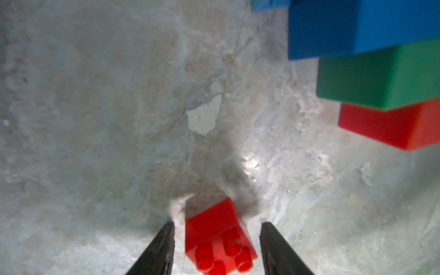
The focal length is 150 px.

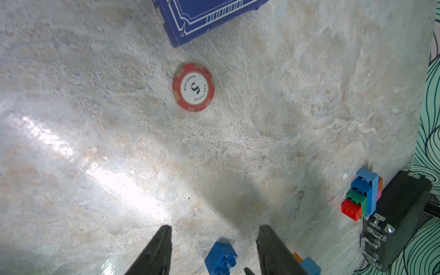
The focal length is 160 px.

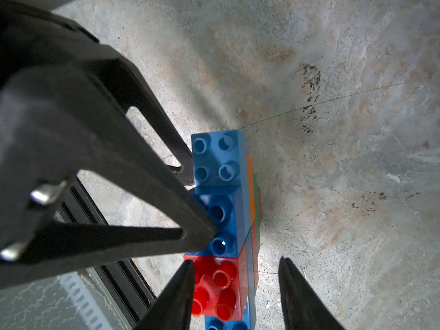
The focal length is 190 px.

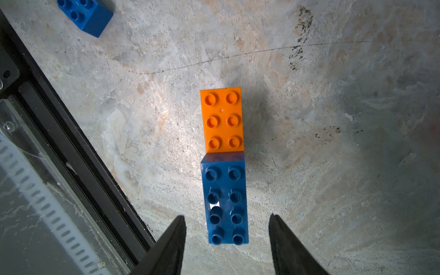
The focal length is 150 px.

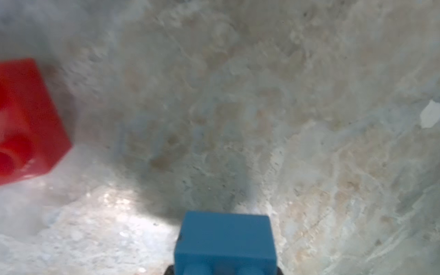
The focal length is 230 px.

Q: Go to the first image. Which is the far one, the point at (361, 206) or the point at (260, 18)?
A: The point at (361, 206)
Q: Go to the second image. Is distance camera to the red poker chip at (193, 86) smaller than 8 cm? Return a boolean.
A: False
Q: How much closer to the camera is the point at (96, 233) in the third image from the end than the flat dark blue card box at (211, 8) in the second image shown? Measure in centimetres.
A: 4.5 cm
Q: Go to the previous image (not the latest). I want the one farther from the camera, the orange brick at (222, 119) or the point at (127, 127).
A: The point at (127, 127)
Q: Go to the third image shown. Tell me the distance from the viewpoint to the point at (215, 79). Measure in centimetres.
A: 18.7 cm
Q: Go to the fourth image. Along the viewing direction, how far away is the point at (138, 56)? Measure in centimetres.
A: 17.6 cm
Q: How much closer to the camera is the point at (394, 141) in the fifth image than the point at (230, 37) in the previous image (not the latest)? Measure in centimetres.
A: 4.3 cm
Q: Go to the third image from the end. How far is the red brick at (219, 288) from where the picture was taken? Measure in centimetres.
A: 9.8 cm
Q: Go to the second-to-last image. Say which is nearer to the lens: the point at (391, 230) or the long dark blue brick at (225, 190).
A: The long dark blue brick at (225, 190)
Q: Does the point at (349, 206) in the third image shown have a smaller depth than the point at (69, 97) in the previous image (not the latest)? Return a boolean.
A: True
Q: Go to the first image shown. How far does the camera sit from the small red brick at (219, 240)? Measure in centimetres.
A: 8.2 cm
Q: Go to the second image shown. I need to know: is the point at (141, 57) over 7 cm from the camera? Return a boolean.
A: True
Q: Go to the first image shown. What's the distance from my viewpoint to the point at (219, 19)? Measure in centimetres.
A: 6.1 cm
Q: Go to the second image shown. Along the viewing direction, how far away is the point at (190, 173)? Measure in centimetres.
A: 17.5 cm
